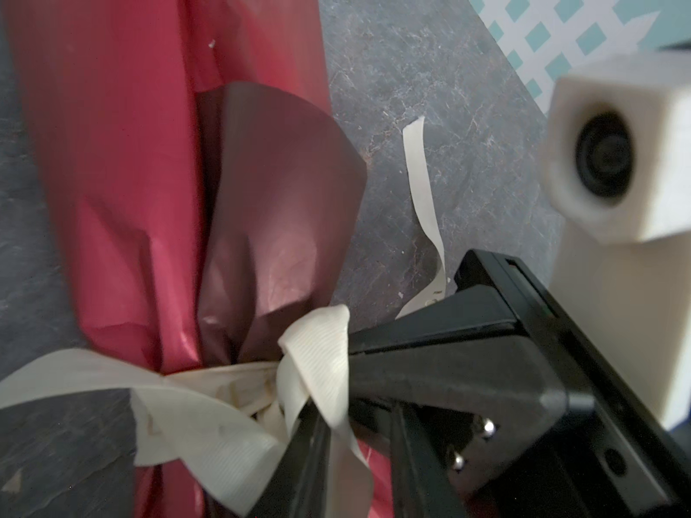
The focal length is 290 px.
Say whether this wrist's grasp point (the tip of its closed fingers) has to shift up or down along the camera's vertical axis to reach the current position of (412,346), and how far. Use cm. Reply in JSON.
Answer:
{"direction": "up", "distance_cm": 2.1}

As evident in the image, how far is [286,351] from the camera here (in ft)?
0.275

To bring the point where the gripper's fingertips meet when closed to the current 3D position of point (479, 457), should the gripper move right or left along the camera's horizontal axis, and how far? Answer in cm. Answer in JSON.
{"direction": "right", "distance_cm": 3.9}

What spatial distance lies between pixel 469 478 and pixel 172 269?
4.79 inches

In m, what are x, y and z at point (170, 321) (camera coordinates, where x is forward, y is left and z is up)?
(0.100, 0.058, -0.019)

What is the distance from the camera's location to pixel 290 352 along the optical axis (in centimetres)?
8.3

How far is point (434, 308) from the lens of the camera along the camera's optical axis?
0.104m

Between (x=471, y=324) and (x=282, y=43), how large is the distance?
135mm

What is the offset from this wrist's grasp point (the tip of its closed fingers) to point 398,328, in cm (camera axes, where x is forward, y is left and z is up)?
(0.3, -1.4, 2.6)

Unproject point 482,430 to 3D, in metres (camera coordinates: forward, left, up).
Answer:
(0.088, -0.042, -0.049)

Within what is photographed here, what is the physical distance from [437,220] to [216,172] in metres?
0.190

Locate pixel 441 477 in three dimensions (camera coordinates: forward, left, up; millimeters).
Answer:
(64, -21, -44)

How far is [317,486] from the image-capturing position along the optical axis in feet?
0.235

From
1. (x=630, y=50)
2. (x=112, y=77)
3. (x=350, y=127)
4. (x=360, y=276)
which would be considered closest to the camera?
(x=112, y=77)

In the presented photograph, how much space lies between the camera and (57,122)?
0.106 metres

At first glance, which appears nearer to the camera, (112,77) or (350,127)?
(112,77)

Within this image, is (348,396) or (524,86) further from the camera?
(524,86)

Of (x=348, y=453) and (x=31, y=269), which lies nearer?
(x=348, y=453)

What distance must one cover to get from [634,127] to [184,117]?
0.425ft

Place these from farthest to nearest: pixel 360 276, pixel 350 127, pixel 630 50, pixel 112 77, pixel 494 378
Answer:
pixel 630 50 > pixel 350 127 > pixel 360 276 > pixel 112 77 > pixel 494 378

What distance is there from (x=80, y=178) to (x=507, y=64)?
581 mm

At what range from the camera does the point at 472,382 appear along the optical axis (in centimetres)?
8.2

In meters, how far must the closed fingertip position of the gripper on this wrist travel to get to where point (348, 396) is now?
0.007

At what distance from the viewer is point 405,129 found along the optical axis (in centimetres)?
27.2

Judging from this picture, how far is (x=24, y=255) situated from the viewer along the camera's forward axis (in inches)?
4.88

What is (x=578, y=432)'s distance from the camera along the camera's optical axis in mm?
85

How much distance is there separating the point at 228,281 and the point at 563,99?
4.24 inches
